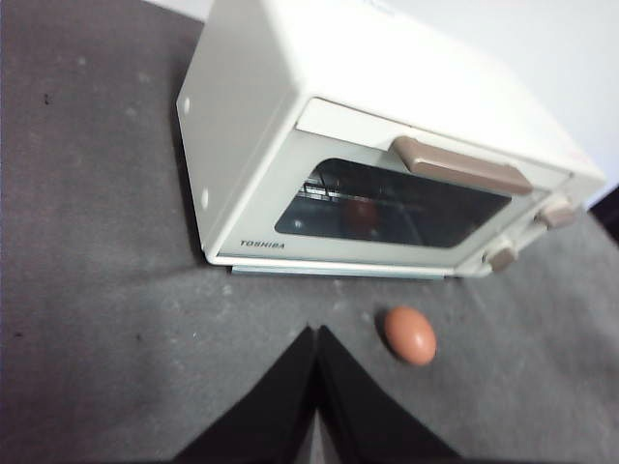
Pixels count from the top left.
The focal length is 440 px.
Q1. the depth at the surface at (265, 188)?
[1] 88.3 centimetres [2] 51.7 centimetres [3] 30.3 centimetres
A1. [3] 30.3 centimetres

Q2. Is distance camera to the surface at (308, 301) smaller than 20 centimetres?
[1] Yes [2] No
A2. [2] No

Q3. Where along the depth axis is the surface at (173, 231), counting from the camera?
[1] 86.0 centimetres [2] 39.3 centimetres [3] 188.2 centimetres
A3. [2] 39.3 centimetres

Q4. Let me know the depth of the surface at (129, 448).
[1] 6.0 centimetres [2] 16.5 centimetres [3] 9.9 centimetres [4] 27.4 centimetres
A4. [4] 27.4 centimetres

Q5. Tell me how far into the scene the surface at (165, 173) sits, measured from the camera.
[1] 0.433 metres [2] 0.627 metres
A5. [1] 0.433 metres

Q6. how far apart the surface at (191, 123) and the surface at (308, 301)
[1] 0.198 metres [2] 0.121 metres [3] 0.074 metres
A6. [1] 0.198 metres

